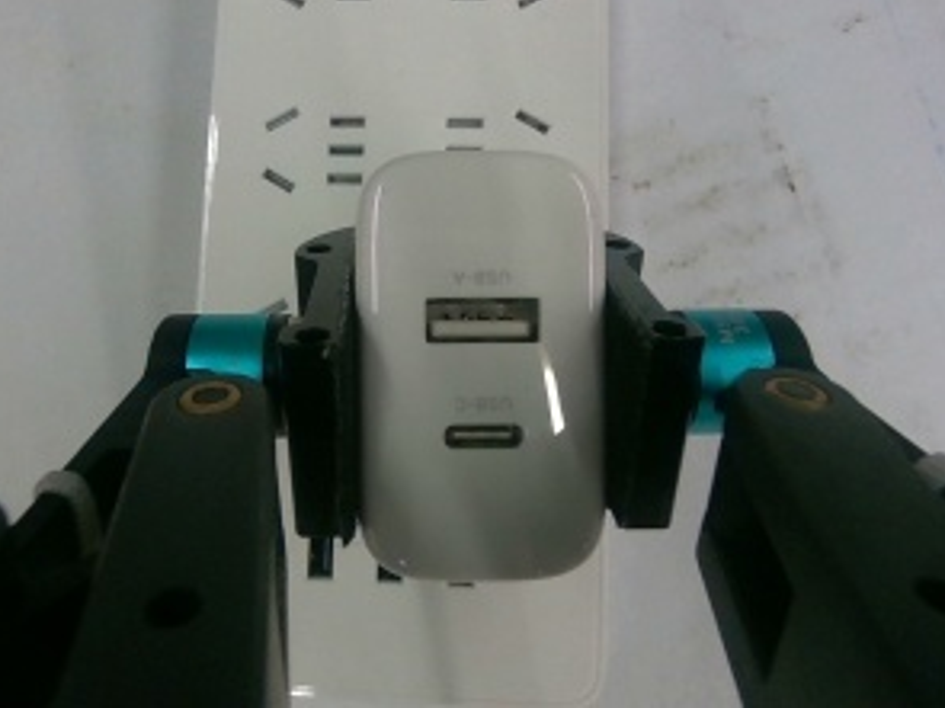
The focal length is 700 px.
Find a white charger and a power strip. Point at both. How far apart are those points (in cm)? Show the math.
White charger: pixel (478, 238), depth ~ 9.4 cm
Power strip: pixel (408, 46), depth ~ 15.1 cm
Difference across the image ~ 5.0 cm
Depth difference = 15.1 - 9.4 = 5.7 cm
Distance = sqrt(difference across the image**2 + depth difference**2) = sqrt(5.0**2 + 5.7**2) = 7.6 cm
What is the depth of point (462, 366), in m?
0.09
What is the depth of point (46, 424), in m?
0.18
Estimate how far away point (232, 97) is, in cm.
15.2
